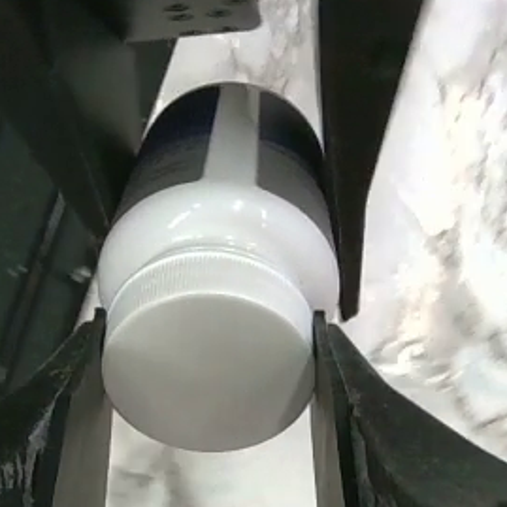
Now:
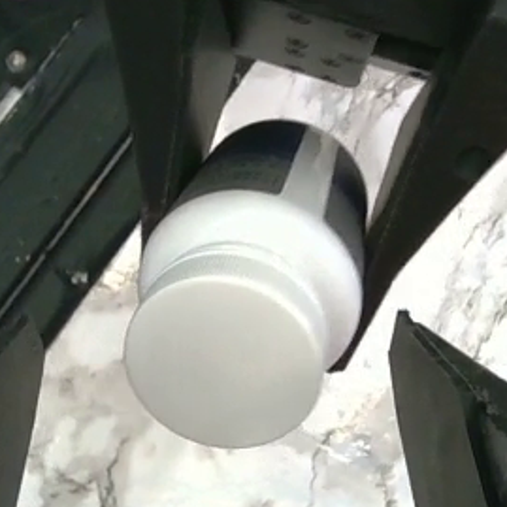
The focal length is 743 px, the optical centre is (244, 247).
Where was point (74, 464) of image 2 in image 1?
[131, 457]
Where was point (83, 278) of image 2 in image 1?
[85, 272]
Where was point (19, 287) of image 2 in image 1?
[23, 300]
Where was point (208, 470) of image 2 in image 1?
hidden
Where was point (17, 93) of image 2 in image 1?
out of view
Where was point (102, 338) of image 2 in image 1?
hidden
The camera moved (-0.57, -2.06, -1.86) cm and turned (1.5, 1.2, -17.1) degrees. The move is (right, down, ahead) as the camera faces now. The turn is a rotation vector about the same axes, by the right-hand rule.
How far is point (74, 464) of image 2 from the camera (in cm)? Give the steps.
Same point in image 1: (131, 457)
Lens distortion: small
With the camera's turn undone = (131, 457) rotated by (-1.5, -1.2, 17.1) degrees = (54, 433)
Parallax in y = 433 - 464 = -31 px
Pixels from centre = 433 - 247 = 186 px
Depth = (focal length * move down - pixels from centre * move ahead) / parallax = (743 * (-2.06) - 186 * (-1.86)) / (-31) = (-1530.58 - (-345.96)) / (-31) = -1184.62 / (-31) = 38.2 cm
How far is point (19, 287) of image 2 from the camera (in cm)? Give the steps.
Same point in image 1: (23, 300)
Lens distortion: small
With the camera's turn undone = (23, 300) rotated by (-1.5, -1.2, 17.1) degrees = (-3, 249)
Parallax in y = 249 - 287 = -38 px
Pixels from centre = 249 - 247 = 2 px
Depth = (focal length * move down - pixels from centre * move ahead) / parallax = (743 * (-2.06) - 2 * (-1.86)) / (-38) = (-1530.58 - (-3.72)) / (-38) = -1526.86 / (-38) = 40.2 cm
